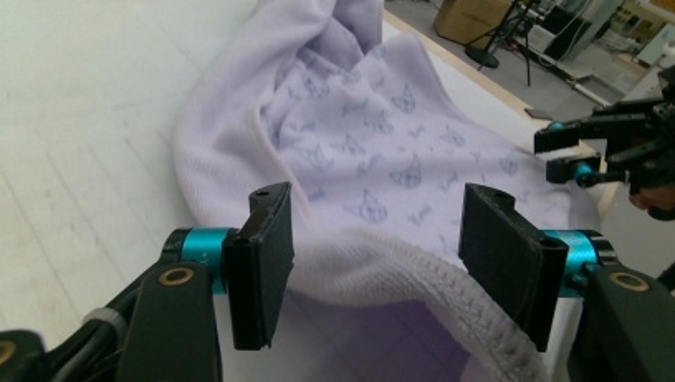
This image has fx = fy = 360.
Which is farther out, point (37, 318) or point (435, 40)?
Point (435, 40)
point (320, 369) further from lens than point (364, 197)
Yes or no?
No
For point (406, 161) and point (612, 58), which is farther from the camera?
Point (612, 58)
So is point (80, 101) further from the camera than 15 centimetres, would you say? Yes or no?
Yes
